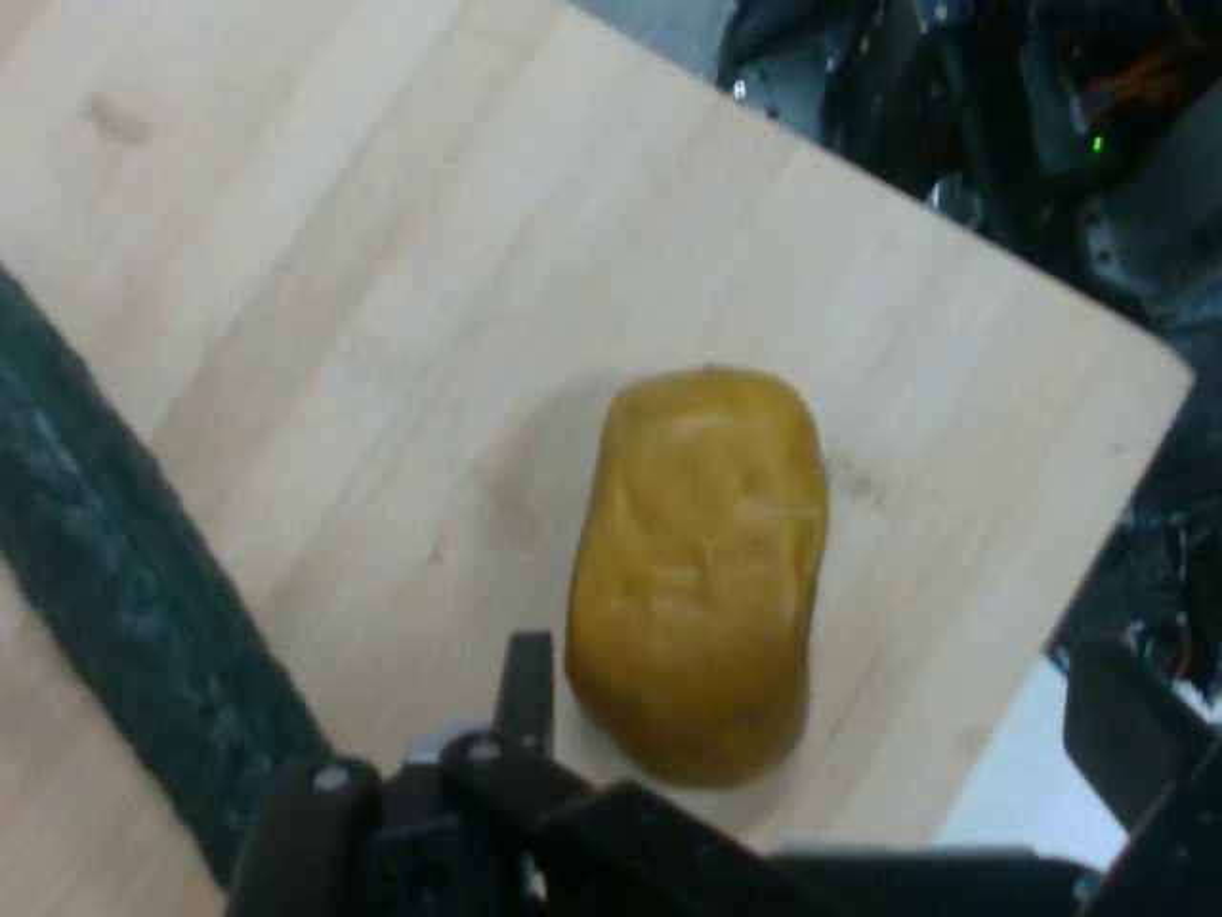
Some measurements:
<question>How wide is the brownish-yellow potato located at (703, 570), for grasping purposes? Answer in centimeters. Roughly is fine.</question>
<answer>5 centimeters</answer>
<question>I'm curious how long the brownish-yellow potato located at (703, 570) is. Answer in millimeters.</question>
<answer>90 millimeters</answer>
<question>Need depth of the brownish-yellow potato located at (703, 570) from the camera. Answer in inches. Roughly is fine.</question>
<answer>9 inches</answer>
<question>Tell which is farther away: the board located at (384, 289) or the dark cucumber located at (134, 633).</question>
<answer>the board</answer>
